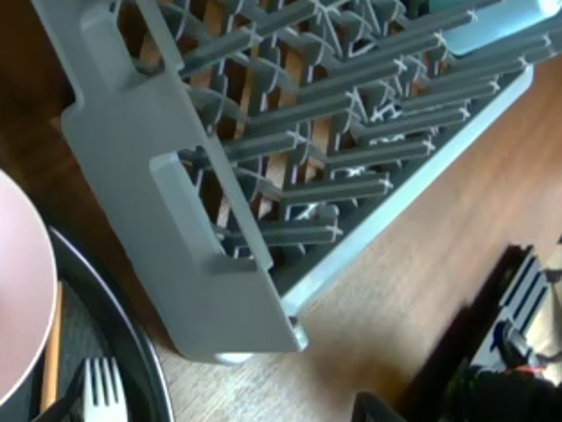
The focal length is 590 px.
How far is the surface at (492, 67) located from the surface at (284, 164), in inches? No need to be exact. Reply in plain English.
Straight-line distance, the surface at (492, 67) to the surface at (284, 164): 8 inches.

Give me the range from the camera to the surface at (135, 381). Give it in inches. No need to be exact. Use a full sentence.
The camera is separated from the surface at (135, 381) by 12 inches.

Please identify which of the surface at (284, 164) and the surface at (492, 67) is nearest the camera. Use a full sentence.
Of the surface at (284, 164) and the surface at (492, 67), the one in front from the camera's view is the surface at (284, 164).

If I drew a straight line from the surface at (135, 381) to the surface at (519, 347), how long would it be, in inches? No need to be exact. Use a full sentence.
The surface at (135, 381) and the surface at (519, 347) sit about 15 inches from each other.

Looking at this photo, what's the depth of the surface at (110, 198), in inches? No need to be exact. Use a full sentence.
Looking through the camera, the surface at (110, 198) is about 12 inches away.

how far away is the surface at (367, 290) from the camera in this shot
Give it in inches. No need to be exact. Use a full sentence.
The surface at (367, 290) appears at a camera distance of 19 inches.

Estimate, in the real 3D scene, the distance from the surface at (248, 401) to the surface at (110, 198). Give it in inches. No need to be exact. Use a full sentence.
The distance separating the surface at (248, 401) and the surface at (110, 198) is roughly 7 inches.

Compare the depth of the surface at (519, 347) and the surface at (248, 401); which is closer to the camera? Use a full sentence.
From the camera's viewpoint, the closer of the surface at (519, 347) and the surface at (248, 401) is the surface at (248, 401).

